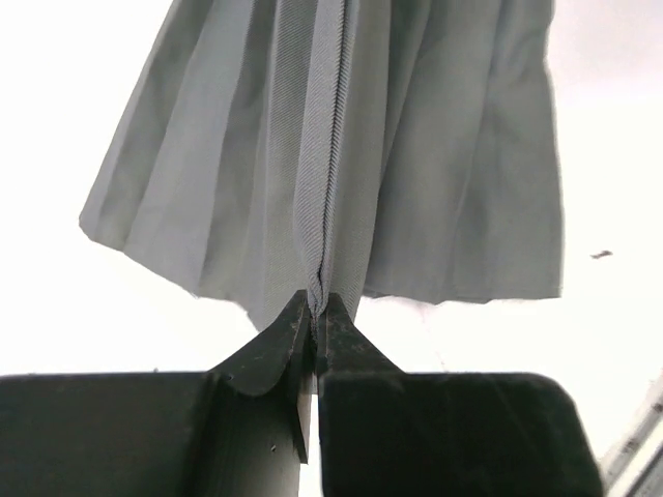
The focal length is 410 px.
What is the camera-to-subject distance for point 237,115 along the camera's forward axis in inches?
10.51

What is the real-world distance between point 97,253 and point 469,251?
0.310m

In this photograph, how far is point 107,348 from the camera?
1.177ft

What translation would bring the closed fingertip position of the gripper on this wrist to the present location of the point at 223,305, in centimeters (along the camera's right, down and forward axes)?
(-8.5, 2.6, 18.1)

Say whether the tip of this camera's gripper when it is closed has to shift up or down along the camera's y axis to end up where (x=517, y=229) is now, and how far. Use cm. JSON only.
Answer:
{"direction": "up", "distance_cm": 3.3}

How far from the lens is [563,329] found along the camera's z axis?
278mm

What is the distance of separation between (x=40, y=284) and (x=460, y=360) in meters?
0.373

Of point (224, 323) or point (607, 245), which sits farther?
point (224, 323)

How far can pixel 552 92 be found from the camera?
0.262m

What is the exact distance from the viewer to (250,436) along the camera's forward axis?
5.0cm

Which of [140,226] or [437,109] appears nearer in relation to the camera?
[437,109]

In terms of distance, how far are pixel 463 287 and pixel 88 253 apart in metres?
0.317

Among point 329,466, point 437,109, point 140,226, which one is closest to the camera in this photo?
point 329,466

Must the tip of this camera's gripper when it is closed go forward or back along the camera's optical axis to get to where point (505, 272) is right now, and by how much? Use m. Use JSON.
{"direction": "forward", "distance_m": 0.121}

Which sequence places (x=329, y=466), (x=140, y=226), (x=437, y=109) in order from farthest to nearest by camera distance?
(x=140, y=226)
(x=437, y=109)
(x=329, y=466)

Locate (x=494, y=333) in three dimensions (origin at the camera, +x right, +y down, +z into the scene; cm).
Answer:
(11.4, 5.7, 28.8)

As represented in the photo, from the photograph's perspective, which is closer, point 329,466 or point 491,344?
point 329,466

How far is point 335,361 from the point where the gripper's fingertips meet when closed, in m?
0.068

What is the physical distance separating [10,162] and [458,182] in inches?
15.44

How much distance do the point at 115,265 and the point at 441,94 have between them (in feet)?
0.975

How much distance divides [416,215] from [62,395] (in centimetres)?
24.7

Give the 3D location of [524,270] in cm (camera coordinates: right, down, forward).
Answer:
(12.7, 1.1, 26.9)

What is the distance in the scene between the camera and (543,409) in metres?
0.032

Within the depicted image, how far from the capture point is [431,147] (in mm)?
259

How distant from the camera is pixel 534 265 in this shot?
26.8cm

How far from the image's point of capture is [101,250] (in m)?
0.353

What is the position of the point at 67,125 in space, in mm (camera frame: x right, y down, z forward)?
(-233, -112, 350)
